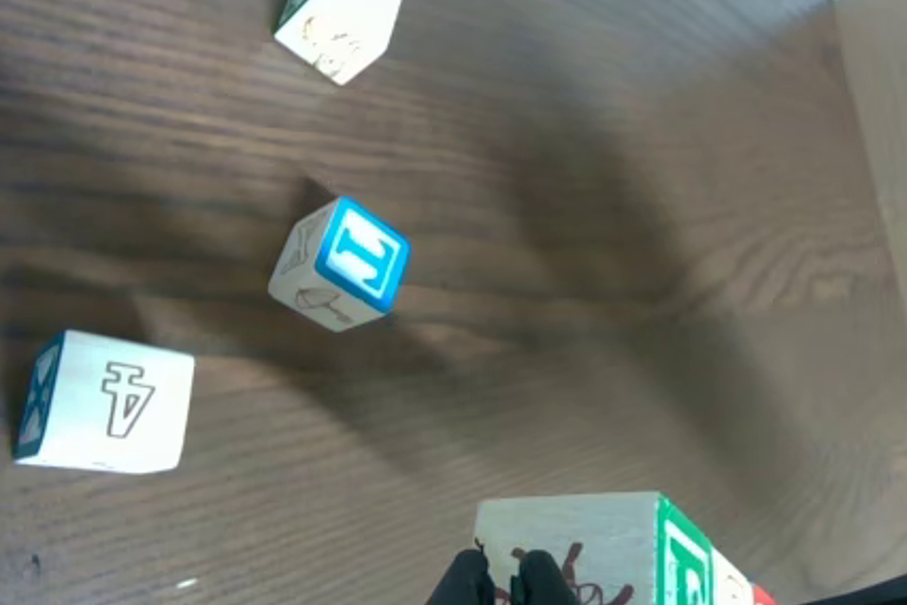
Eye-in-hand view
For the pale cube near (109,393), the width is 37mm.
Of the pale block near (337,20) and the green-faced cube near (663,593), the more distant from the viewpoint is the pale block.
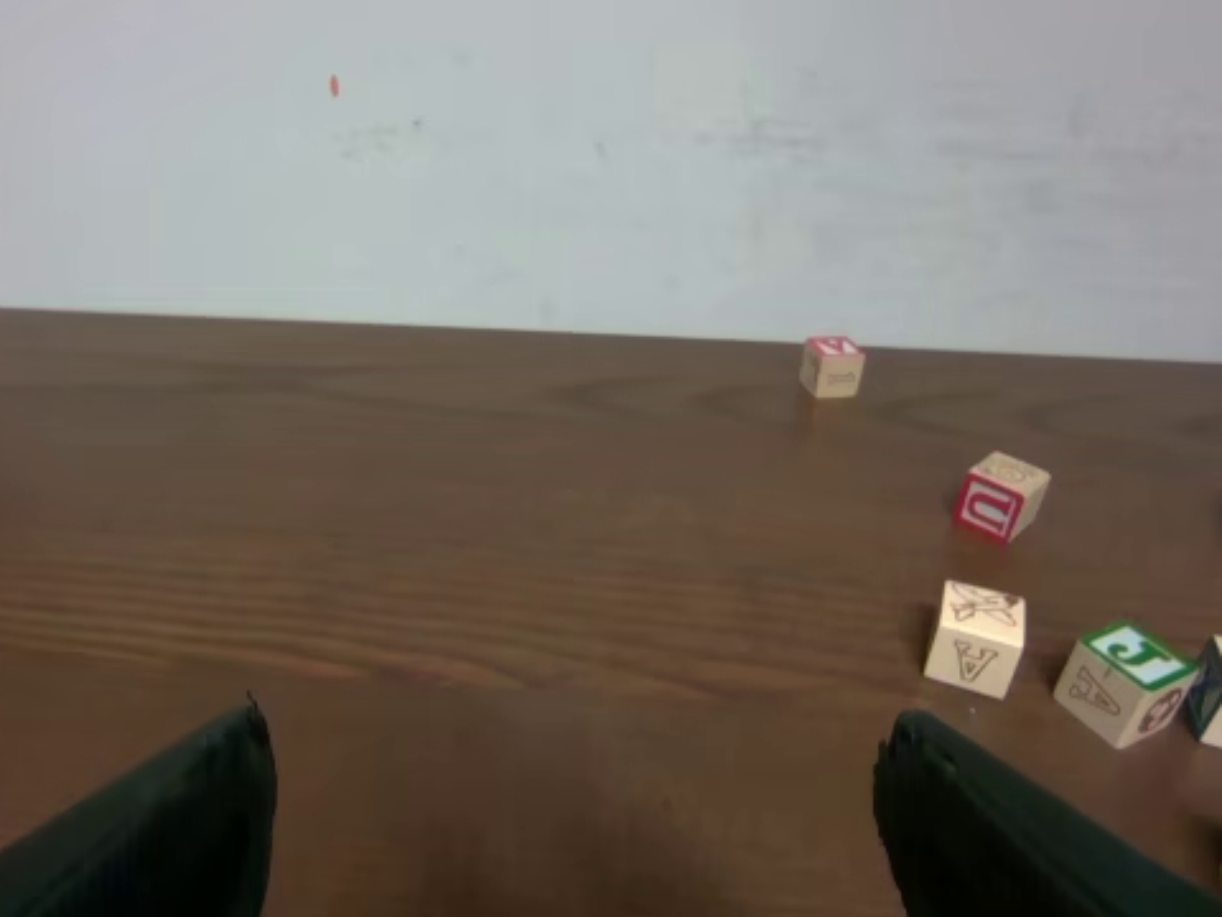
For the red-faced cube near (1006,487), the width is 36mm.
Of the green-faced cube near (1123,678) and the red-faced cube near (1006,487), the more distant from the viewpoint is the red-faced cube.
